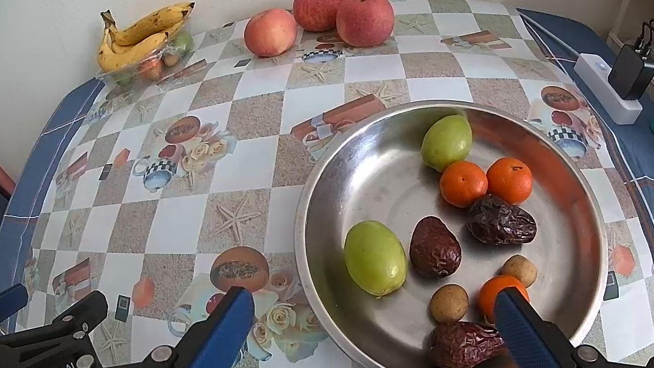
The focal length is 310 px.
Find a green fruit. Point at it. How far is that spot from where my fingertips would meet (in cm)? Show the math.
Where the fingertips would meet: pixel (374, 288), depth ≈ 12.9 cm
Green fruit: pixel (374, 254), depth ≈ 18.4 cm
Forward = object depth - fingertip depth = 18.4 - 12.9 = 5.5 cm
Right of the fingertips ≈ 0.0 cm
Down from the fingertips ≈ -0.6 cm
Straight-line distance = √(forward² + right² + down²) = √(5.5² + 0.0² + (-0.6)²) = 5.5 cm
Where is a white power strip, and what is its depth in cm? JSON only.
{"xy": [592, 68], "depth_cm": 29.6}
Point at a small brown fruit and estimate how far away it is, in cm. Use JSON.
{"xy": [448, 303], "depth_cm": 17.9}
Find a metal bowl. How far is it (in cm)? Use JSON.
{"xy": [371, 174], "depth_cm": 24.9}
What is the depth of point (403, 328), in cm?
19.1
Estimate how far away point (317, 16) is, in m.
0.354
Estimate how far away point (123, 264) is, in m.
0.220
